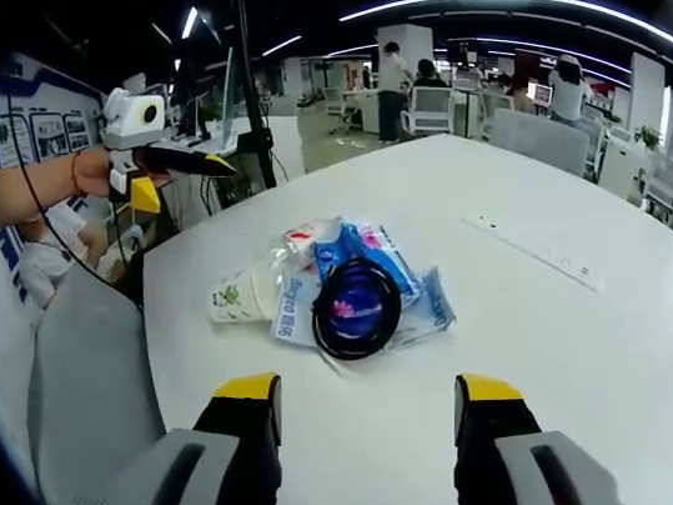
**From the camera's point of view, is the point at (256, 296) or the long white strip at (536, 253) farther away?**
The long white strip at (536, 253).

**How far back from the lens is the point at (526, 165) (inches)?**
About 26.1 inches.

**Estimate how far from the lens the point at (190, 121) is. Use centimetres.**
About 123.5 centimetres.

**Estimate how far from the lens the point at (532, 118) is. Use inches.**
About 28.9 inches.

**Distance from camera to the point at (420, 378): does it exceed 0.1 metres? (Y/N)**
Y.

